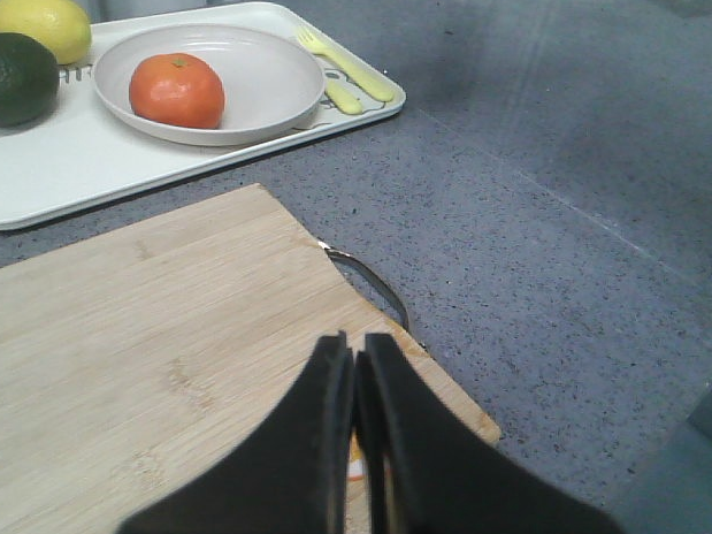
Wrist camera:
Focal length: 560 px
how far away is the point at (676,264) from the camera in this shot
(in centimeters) 41.6 cm
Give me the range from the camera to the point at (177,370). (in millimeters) 291 mm
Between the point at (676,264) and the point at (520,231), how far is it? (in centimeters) 11.4 cm
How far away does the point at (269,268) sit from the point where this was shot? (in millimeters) 347 mm
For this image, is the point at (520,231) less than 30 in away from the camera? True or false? true
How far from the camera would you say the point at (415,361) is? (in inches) 12.1 in
